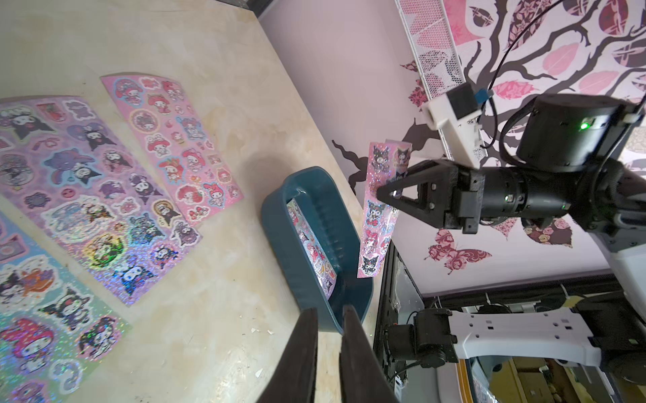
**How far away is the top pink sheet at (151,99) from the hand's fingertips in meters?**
Roughly 0.305 m.

